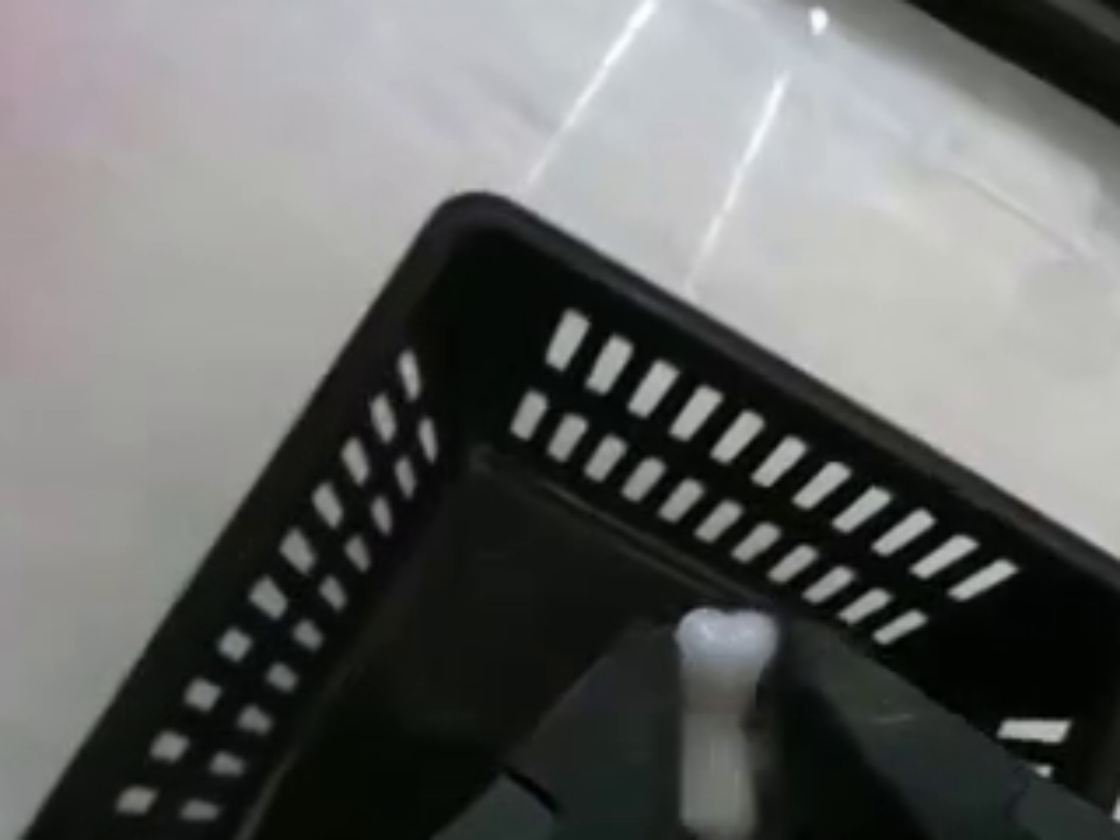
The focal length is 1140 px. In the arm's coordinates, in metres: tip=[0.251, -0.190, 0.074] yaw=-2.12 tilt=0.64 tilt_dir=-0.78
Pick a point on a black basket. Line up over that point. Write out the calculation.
Black basket: at (582, 575)
Spot straight below the gripper: (623, 740)
Gap right in the image ≈ -0.008 m
Gap up in the image ≈ 0.027 m
Image right, in the arm's axes = (cos(yaw), sin(yaw)) = (cos(-2.12), sin(-2.12)) = (-0.522, -0.853)
Image up, in the arm's axes = (-sin(yaw), cos(yaw)) = (0.853, -0.522)
Move = gap right × image right + gap up × image up = -0.008 × (-0.522, -0.853) + 0.027 × (0.853, -0.522) = (0.027, -0.007) m
Target = tip + move = (0.251, -0.190) + (0.027, -0.007) = (0.278, -0.197) m
Length of the move = √(0.027² + (-0.007)²) = 0.028 m
Already lined up (within 0.02 m)? 0.028 ≥ 0.02, so no
